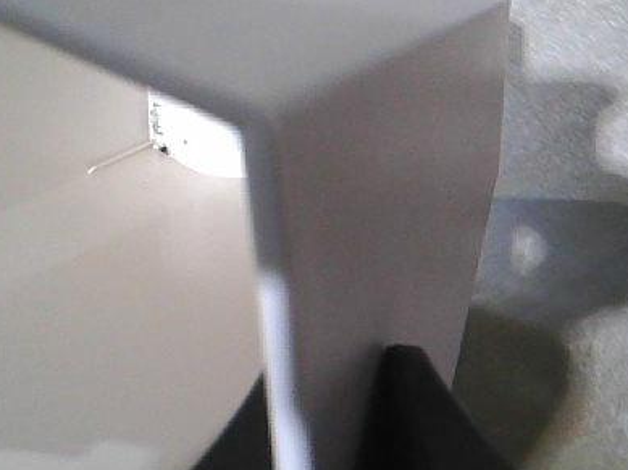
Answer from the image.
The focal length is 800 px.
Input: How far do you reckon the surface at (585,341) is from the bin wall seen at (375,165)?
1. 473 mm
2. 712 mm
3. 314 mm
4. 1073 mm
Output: 2
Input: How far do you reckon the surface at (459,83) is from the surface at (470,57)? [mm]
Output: 9 mm
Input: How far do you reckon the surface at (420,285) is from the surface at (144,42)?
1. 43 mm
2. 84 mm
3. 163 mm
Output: 2
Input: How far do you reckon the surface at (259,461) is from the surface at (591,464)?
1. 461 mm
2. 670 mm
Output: 2
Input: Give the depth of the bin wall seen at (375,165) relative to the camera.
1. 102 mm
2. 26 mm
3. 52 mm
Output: 1
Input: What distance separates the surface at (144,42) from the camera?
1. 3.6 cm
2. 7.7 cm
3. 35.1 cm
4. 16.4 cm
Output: 2
